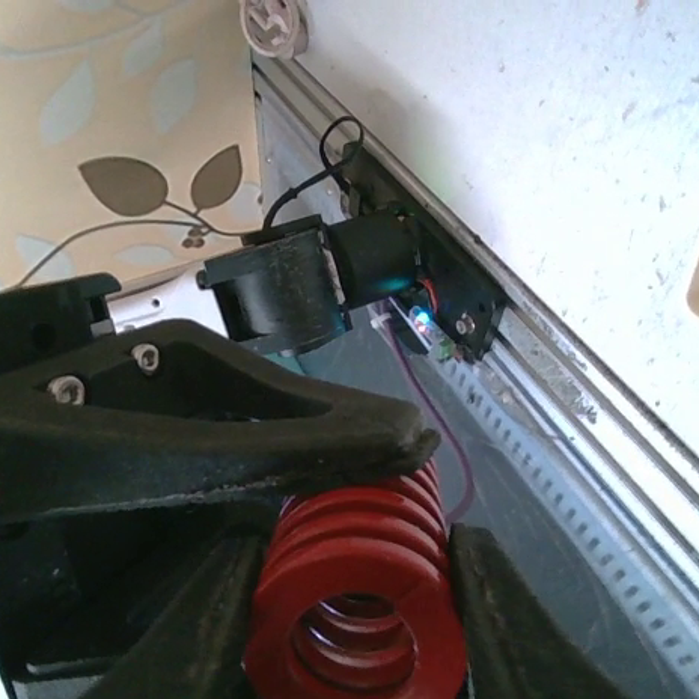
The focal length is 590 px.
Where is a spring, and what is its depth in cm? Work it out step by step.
Location: (357, 641)
Opposite edges: (252, 619), (449, 588)
Size in the image = sqrt((449 - 252)^2 + (619 - 588)^2) = 199 px
Actual size ≈ 2.7 cm
Depth = focal length * actual size / size in the image = 590 * 2.7 / 199 = 8.0 cm
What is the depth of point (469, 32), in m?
0.310
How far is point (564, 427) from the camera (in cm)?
35.5
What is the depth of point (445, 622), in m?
0.077
